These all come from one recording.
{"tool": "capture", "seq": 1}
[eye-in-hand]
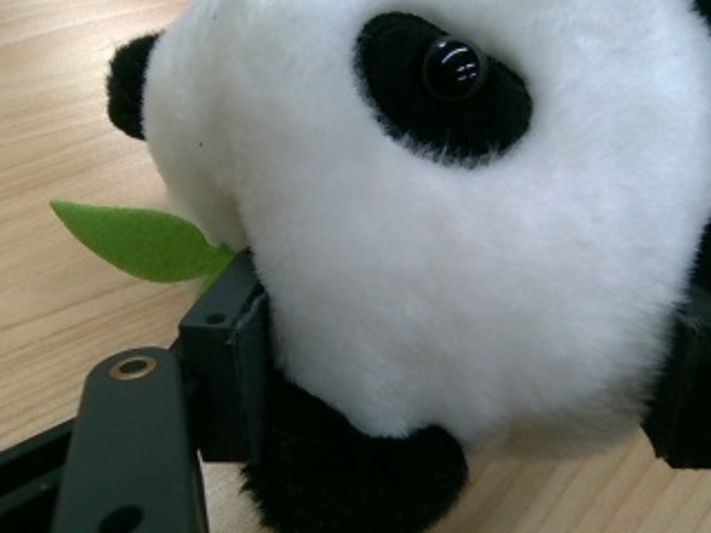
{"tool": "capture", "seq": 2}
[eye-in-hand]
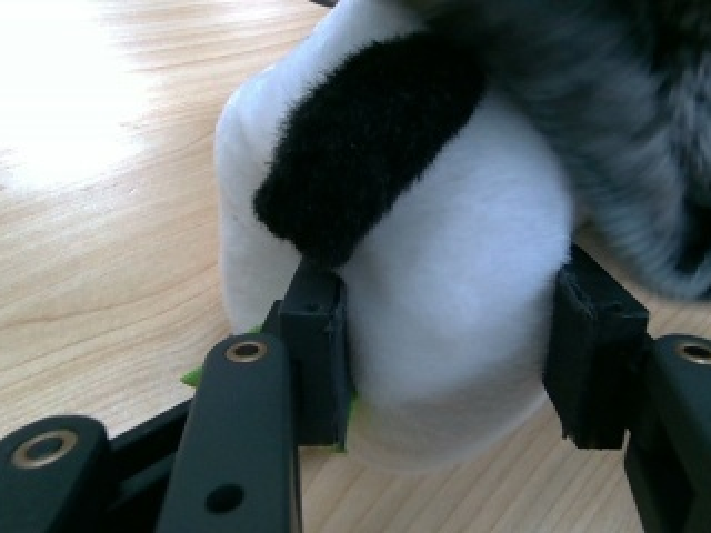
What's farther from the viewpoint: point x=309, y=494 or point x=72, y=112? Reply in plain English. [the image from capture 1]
It would be point x=72, y=112.

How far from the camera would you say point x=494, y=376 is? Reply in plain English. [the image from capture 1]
About 7.0 cm.

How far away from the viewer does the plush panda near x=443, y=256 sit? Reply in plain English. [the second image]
Depth: 8.4 cm.

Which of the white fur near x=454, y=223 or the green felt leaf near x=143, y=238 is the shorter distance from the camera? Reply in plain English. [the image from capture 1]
It's the white fur.

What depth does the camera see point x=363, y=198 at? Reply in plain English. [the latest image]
Its depth is about 7.2 cm.

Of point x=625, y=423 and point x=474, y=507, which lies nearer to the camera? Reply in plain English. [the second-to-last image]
Point x=625, y=423 is closest.

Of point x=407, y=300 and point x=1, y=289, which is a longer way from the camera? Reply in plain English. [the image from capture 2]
Point x=1, y=289 sits farther back.

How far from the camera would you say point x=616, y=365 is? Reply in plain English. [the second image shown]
About 7.3 cm.

